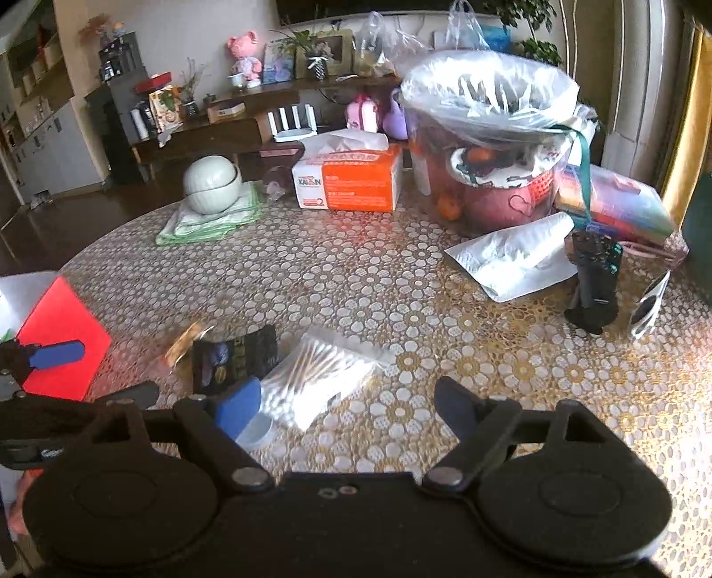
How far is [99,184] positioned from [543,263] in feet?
11.15

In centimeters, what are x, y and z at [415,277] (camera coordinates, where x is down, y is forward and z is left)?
(-2.7, 33.2, -6.7)

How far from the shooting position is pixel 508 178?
0.997 feet

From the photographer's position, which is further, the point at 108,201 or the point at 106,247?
the point at 108,201

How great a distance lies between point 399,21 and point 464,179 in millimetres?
1537

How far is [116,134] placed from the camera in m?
1.81

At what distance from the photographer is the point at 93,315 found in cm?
36.1

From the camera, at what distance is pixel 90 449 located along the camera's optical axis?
52mm

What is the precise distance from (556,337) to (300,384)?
0.23 m

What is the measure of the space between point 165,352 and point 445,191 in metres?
0.36

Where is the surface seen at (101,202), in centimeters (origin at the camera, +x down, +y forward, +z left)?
(-84.2, 210.3, 206.6)

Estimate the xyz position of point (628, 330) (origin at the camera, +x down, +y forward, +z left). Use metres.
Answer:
(0.026, 0.246, -0.281)

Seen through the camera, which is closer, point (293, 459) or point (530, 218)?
point (293, 459)

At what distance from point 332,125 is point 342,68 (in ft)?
1.15

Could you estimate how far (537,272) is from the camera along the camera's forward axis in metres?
0.30

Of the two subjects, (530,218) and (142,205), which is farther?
(142,205)

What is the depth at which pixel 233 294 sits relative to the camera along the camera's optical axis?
348 millimetres

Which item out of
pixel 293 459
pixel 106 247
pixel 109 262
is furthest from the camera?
pixel 106 247

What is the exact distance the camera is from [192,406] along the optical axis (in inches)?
3.32

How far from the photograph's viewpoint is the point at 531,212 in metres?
0.33

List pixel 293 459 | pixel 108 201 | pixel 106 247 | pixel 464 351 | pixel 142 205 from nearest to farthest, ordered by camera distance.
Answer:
pixel 293 459 → pixel 464 351 → pixel 106 247 → pixel 142 205 → pixel 108 201

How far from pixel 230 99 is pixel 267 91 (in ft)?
0.82

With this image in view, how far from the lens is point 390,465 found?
0.681 feet
